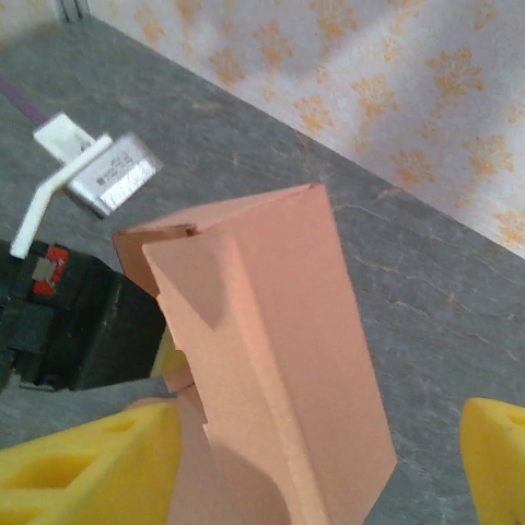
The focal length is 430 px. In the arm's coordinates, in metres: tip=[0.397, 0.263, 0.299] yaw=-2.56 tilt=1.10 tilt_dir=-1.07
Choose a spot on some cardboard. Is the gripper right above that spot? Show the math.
Cardboard: at (245, 273)
Where the gripper would land: (304, 446)
Offset right in the picture ≈ -0.019 m
Offset up in the picture ≈ 0.031 m
Picture right, in the arm's axes = (cos(yaw), sin(yaw)) = (cos(-2.56), sin(-2.56)) = (-0.836, -0.549)
Picture up, in the arm's axes = (-sin(yaw), cos(yaw)) = (0.549, -0.836)
Move = offset right × picture right + offset up × picture up = -0.019 × (-0.836, -0.549) + 0.031 × (0.549, -0.836) = (0.033, -0.015) m
New position = tip + move = (0.397, 0.263) + (0.033, -0.015) = (0.430, 0.248) m
Length of the move = √(0.033² + (-0.015)²) = 0.036 m
Lined up (within 0.02 m)? 0.036 ≥ 0.02, so no
